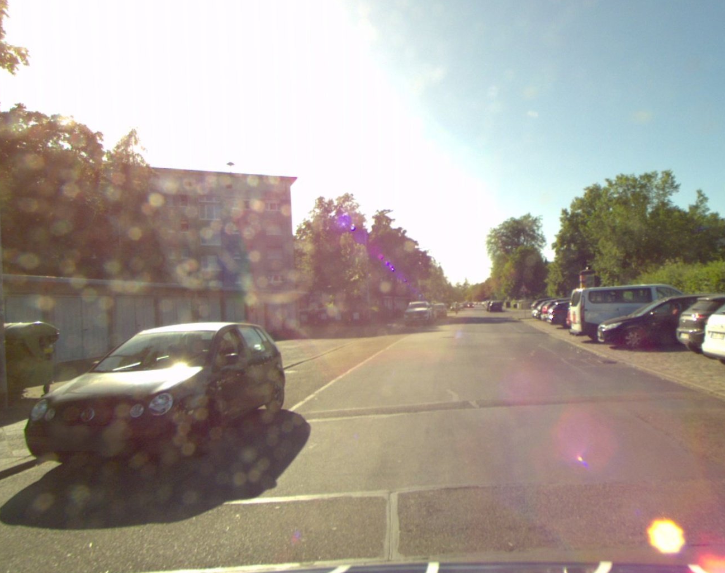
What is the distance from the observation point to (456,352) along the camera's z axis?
16.0m

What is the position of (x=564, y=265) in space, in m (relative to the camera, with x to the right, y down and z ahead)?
(29.14, -2.97, 69.40)

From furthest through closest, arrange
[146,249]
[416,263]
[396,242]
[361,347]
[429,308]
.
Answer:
1. [416,263]
2. [396,242]
3. [146,249]
4. [429,308]
5. [361,347]

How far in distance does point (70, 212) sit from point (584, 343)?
3099cm

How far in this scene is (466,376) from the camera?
1090 cm

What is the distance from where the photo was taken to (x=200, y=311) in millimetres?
25998

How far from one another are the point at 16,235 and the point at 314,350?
72.2 feet

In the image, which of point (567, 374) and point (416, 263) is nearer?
point (567, 374)

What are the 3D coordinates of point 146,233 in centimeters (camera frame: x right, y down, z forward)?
(-1911, -468, 4989)

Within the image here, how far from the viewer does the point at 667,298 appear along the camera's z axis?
15.2 m

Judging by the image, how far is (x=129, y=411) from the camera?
538 cm

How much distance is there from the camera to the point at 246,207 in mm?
58622

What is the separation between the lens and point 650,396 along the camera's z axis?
26.4 ft

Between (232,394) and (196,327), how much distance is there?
20.5 meters

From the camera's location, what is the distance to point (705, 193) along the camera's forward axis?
3171 centimetres

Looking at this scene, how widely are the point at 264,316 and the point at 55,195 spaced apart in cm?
1358

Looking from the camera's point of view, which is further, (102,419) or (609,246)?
(609,246)

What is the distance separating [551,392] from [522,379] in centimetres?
161

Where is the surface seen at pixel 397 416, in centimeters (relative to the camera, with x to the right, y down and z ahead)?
(56, 197, 761)

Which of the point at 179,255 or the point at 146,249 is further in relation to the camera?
the point at 179,255

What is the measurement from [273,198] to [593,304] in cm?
4697

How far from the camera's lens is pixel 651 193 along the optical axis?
33.8 m

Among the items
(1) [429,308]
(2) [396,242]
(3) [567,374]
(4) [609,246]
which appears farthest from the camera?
(2) [396,242]
